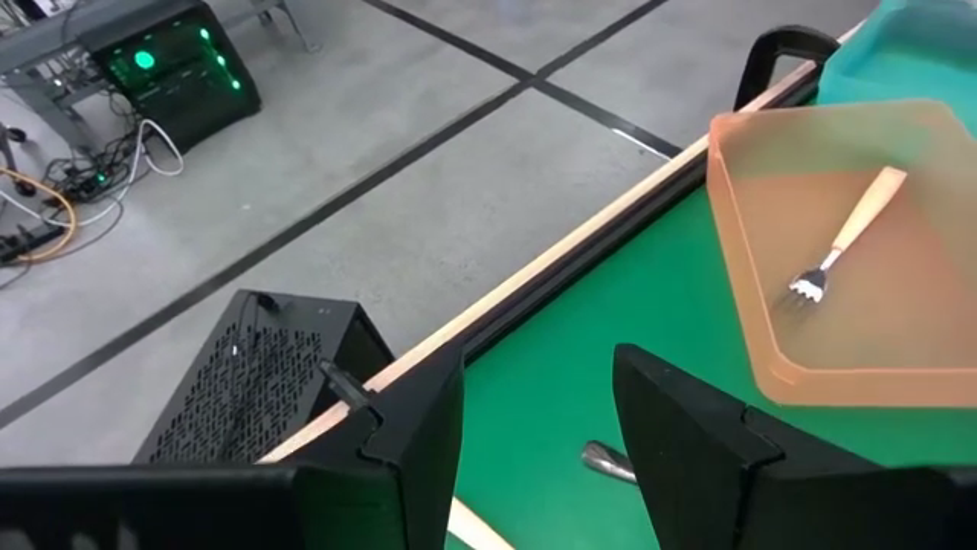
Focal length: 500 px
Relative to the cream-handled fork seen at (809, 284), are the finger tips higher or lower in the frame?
In the frame, the finger tips appear lower than the cream-handled fork seen at (809, 284).
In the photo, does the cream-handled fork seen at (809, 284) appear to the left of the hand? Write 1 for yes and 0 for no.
0
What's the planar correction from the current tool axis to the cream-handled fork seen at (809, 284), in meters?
Go 0.242 meters to the right and 0.082 meters down.
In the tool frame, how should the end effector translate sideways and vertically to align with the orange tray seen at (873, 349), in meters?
To line the gripper up with the orange tray seen at (873, 349) in its own frame, it should move 0.267 meters to the right and 0.114 meters down.
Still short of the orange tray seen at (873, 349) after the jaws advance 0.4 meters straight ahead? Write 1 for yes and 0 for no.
0
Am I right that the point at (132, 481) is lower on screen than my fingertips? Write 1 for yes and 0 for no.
1.
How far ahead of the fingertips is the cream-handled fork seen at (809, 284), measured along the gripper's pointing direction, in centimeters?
Looks like 27.2 centimeters.
